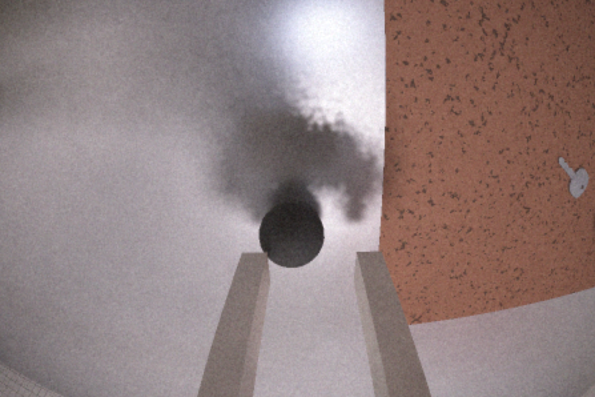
the ball at [292, 235] lateral side relative to the gripper - left
jaw tips to the ball at [292, 235] forward along the gripper's axis - 0.5 inches
left or right from the jaws to the key at [575, 179] - right
nearer to end effector the spot at [405, 97] vs the spot at [273, 7] - the spot at [405, 97]
planar end effector move to the spot at [294, 143] - left: 0.4 inches, then up: 2.1 inches
fingertips to the key at [575, 179] along approach axis - 1.9 inches
